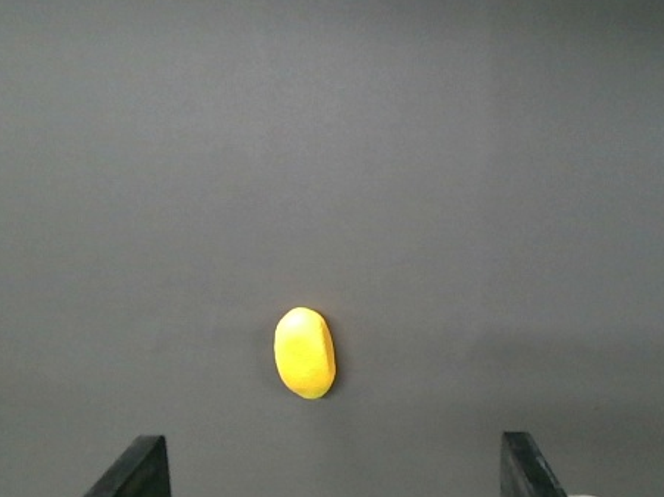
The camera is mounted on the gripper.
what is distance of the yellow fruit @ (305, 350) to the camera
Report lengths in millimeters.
It's 516 mm away.

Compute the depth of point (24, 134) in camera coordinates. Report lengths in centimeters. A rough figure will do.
Maybe 57 cm.

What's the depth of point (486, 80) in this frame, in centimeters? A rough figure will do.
50 cm or so.

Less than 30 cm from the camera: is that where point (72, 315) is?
no

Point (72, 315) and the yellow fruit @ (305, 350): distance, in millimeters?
Roughly 243 mm.

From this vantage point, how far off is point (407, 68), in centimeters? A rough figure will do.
Point (407, 68) sits about 51 cm away.

